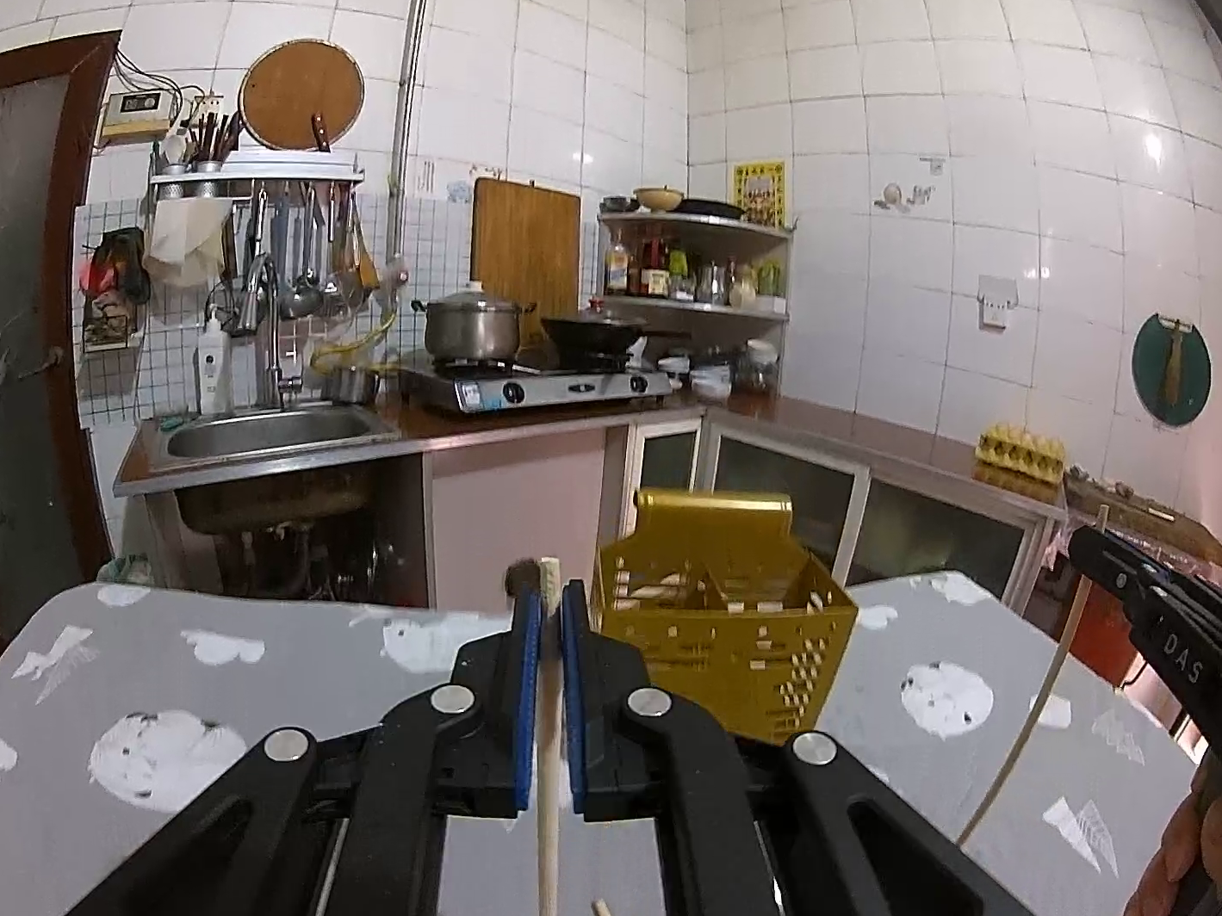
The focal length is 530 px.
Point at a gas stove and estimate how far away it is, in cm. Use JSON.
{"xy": [527, 383], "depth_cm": 124.9}
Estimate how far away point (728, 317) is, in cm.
199.7
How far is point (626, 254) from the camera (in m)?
1.90
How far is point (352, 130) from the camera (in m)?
1.25
